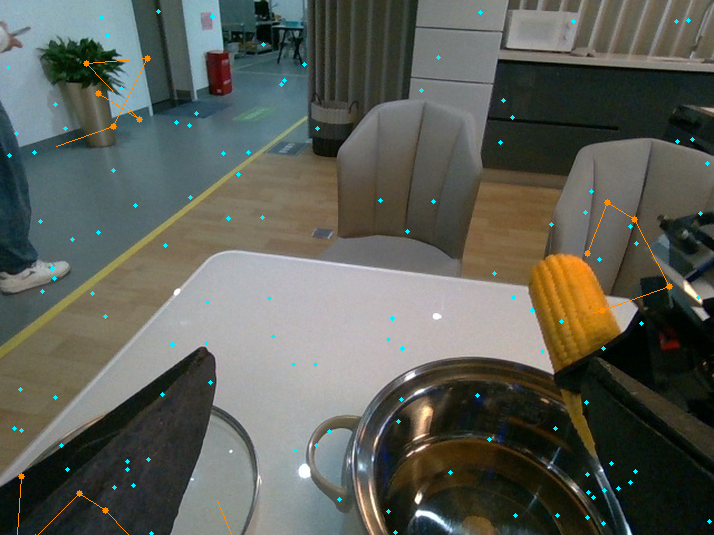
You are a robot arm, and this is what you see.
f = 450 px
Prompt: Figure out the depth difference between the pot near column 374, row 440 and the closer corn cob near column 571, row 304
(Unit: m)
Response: 0.081 m.

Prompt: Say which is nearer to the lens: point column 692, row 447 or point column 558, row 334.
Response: Point column 692, row 447.

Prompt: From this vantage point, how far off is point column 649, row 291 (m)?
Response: 0.229 m.

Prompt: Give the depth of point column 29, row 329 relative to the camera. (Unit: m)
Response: 1.794 m.

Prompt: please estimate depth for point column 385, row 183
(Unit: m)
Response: 1.551 m.

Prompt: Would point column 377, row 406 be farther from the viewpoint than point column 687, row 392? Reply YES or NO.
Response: YES.

